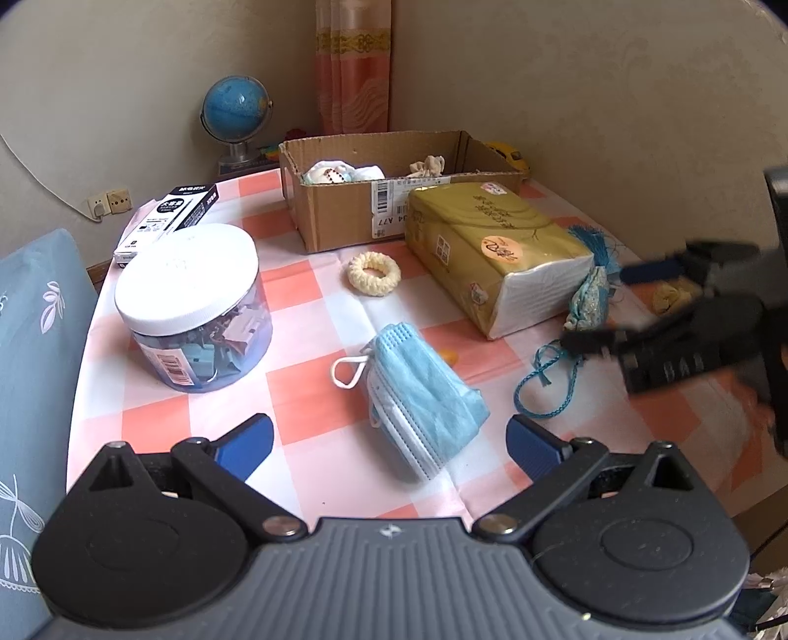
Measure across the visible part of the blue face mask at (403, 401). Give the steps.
Real size ≈ 5.1 cm
Endpoints: (376, 426), (446, 364)
Size in the image = √((446 − 376)² + (426 − 364)²) = 94 px
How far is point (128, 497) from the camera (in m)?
0.059
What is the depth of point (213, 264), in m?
0.202
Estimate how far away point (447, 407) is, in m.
0.181
